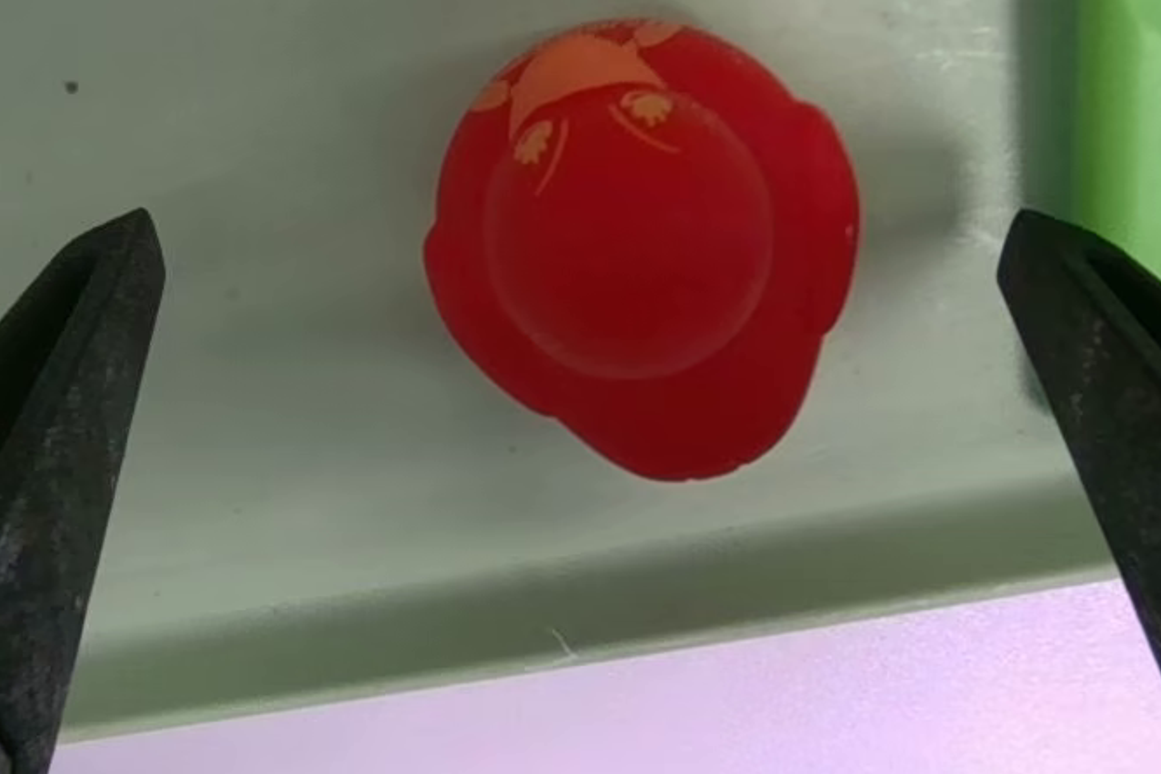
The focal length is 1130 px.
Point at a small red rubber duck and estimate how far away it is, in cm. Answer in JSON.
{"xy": [642, 246], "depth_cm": 10.1}
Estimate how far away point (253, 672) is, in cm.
16.2
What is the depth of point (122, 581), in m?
0.164
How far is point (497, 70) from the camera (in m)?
0.133
